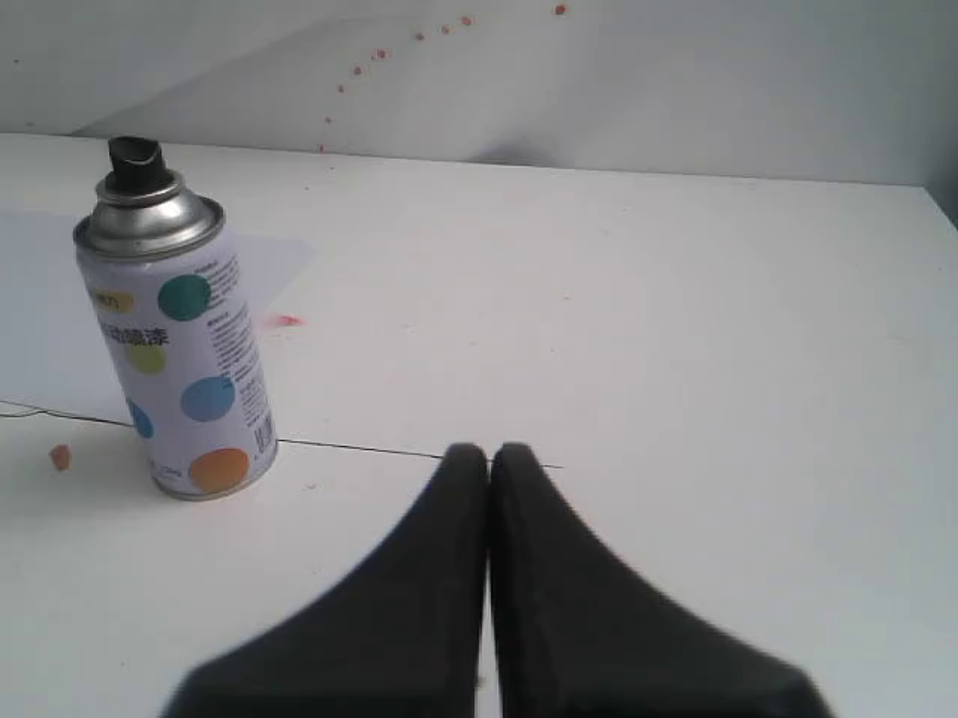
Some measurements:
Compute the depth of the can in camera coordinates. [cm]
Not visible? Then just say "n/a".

31.0 cm

